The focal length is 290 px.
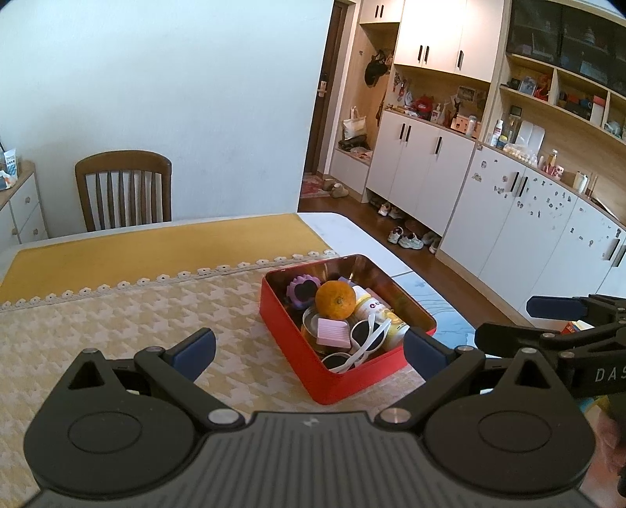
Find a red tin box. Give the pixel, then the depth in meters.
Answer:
(297,354), 0.326 meters

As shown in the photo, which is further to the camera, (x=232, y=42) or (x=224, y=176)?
(x=224, y=176)

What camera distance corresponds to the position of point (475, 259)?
1.882 m

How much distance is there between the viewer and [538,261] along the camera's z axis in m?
1.448

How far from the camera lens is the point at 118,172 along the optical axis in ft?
3.097

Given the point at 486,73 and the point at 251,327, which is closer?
the point at 251,327

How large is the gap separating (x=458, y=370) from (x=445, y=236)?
225.4 centimetres

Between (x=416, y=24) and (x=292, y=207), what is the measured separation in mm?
1964

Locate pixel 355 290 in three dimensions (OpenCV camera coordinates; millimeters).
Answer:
(64, 42, 412)

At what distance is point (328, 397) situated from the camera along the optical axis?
0.972ft

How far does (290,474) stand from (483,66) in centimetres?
230.4

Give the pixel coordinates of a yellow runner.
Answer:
[157, 249]

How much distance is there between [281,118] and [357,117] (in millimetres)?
2024

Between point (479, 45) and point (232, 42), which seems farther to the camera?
point (479, 45)

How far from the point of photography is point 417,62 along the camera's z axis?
1877mm

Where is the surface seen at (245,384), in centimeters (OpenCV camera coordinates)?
(-7.5, 14.4, 31.4)

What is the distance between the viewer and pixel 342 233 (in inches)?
26.05

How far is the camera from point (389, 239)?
7.429 feet

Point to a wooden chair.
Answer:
(123, 189)

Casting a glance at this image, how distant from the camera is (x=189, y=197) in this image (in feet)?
3.994
